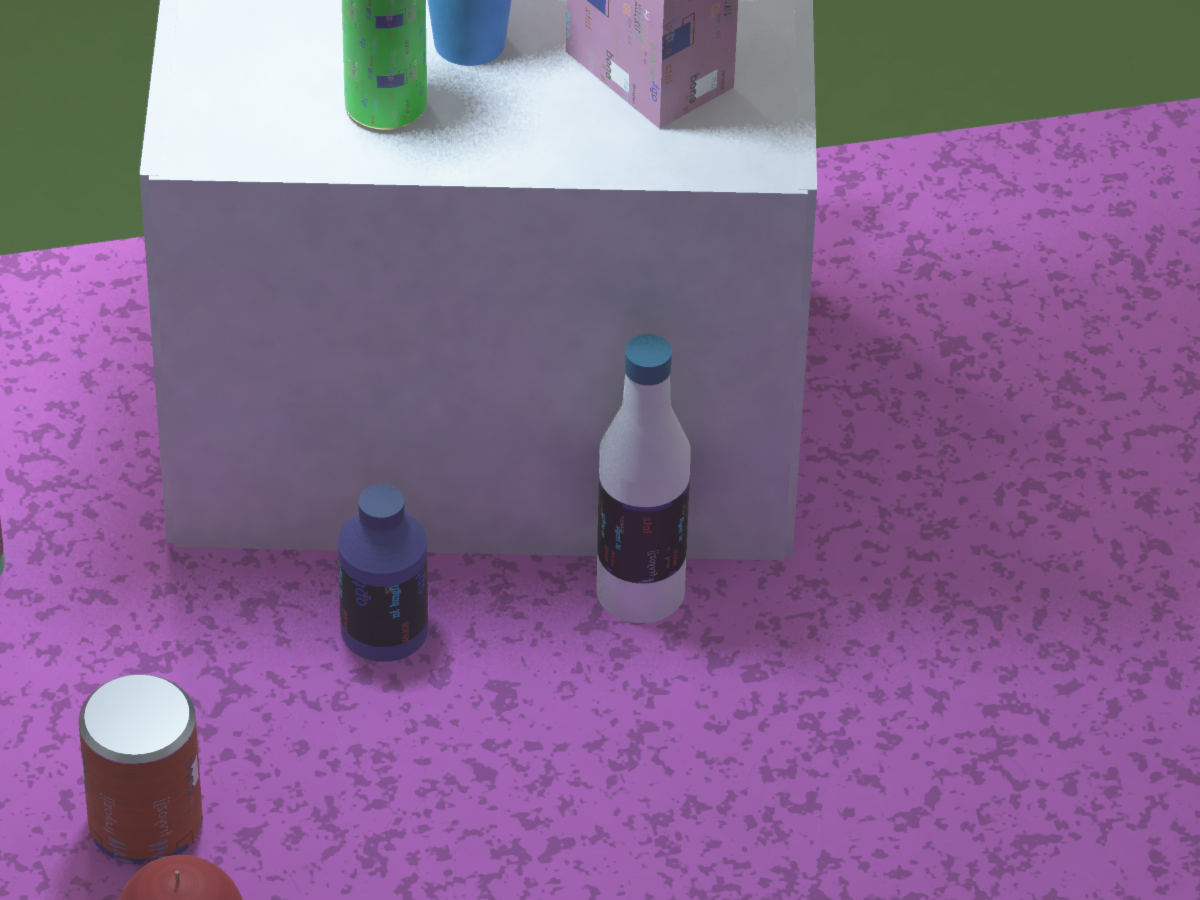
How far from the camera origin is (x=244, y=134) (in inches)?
121.19

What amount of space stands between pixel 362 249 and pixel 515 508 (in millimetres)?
260

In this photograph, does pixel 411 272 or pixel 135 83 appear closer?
pixel 411 272

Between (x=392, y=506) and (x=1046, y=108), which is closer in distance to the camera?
(x=392, y=506)

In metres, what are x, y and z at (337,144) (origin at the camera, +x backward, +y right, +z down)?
(-3.073, -0.167, -0.194)

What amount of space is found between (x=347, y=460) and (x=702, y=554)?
0.26 m

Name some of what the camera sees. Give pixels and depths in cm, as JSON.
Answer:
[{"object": "bottle", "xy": [643, 493], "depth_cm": 316.3}]

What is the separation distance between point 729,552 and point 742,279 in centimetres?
26.0

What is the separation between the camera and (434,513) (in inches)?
128.70

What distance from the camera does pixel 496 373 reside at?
124.81 inches

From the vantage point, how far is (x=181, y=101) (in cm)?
309.9

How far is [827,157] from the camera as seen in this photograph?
3.58 metres

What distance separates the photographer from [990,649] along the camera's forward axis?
10.646ft

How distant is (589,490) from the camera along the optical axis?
10.664ft

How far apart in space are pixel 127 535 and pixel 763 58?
21.94 inches

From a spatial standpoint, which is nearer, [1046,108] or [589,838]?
[589,838]

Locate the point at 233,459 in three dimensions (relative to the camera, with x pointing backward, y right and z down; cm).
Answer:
(-323.4, -24.5, 0.6)

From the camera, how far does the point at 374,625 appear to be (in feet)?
10.51
